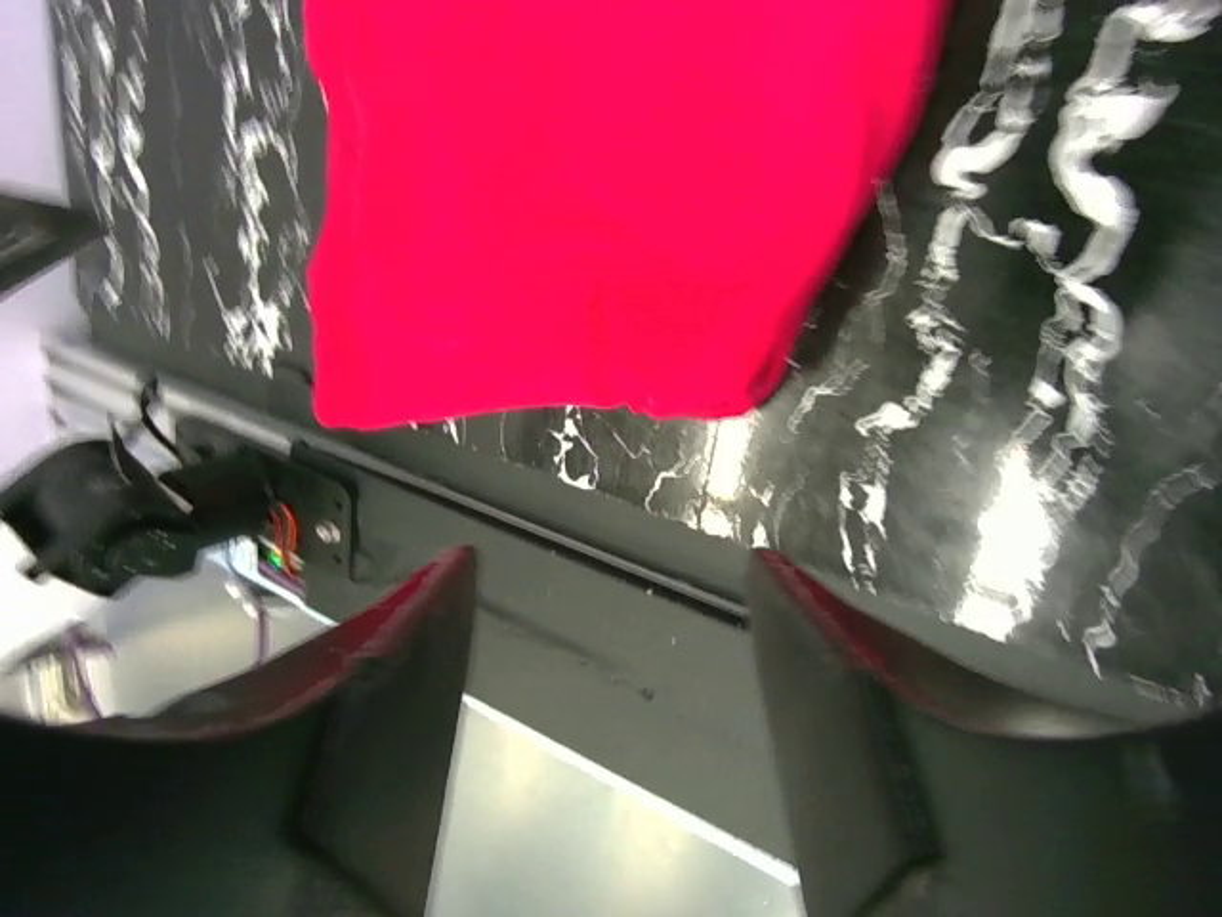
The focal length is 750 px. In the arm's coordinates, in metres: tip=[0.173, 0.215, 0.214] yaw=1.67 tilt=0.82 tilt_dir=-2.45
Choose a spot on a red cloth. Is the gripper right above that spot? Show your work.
Red cloth: pixel (596, 201)
Where the gripper would land: (861, 421)
Error right in the picture ≈ -0.119 m
Error up in the picture ≈ 0.096 m
Picture right, in the arm's axes = (cos(yaw), sin(yaw)) = (cos(1.67), sin(1.67)) = (-0.099, 0.995)
Picture up, in the arm's axes = (-sin(yaw), cos(yaw)) = (-0.995, -0.099)
Move = error right · picture right + error up · picture up = -0.119 · (-0.099, 0.995) + 0.096 · (-0.995, -0.099) = (-0.084, -0.128) m
Goal = tip + move = (0.173, 0.215) + (-0.084, -0.128) = (0.089, 0.087) m
Length of the move = √((-0.084)² + (-0.128)²) = 0.153 m
Lined up (within 0.02 m)? 0.153 ≥ 0.02, so no
